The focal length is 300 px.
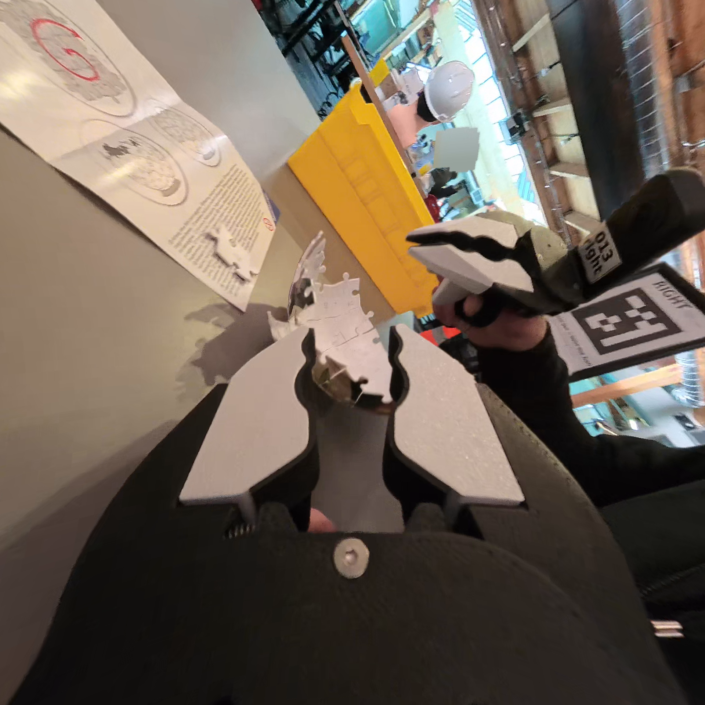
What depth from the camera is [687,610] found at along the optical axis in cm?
21.1

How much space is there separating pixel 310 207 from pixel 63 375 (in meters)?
0.318

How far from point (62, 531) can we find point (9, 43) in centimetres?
20.9

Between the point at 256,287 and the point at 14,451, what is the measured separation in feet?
0.489

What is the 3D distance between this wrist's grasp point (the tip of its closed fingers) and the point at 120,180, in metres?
0.144

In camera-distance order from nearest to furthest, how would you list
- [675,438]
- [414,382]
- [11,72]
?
[414,382] → [11,72] → [675,438]

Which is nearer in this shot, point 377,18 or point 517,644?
point 517,644

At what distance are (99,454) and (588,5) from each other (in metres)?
4.726

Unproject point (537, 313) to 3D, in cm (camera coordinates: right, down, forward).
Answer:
(14.0, -3.0, 22.4)

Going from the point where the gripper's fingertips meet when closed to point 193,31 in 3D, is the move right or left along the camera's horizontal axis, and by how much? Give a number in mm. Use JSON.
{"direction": "left", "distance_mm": 153}

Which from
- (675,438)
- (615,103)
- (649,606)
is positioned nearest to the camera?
(649,606)

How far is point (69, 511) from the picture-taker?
0.304 feet

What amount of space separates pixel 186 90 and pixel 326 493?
1.067 ft

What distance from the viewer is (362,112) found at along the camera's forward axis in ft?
1.508

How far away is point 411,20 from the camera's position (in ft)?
16.124

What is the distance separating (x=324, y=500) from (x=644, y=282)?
0.938 m

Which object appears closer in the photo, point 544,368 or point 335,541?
point 335,541

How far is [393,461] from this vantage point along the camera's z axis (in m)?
0.071

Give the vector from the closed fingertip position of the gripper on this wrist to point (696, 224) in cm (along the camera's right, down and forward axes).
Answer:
(20.5, -6.6, 3.4)

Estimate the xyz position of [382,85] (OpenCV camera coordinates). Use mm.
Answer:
(139, -1242, 1373)

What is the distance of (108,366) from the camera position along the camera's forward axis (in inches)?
4.58

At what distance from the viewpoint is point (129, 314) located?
13.1 cm

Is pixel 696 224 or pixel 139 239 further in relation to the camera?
pixel 696 224

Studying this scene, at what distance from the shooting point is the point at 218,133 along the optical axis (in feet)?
0.785

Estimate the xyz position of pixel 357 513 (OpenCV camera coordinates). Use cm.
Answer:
(0.4, 11.3, 20.8)

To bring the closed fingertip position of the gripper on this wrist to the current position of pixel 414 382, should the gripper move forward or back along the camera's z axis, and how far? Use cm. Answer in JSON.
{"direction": "back", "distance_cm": 5.1}

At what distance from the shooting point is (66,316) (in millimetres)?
112
